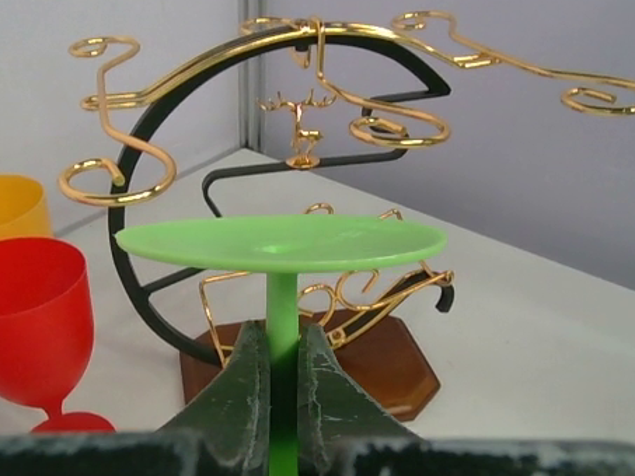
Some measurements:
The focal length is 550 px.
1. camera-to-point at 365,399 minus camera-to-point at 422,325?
-452 mm
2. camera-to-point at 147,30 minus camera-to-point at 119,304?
138 mm
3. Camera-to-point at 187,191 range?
746 mm
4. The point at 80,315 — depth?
314 mm
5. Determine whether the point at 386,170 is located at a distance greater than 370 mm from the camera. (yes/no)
yes
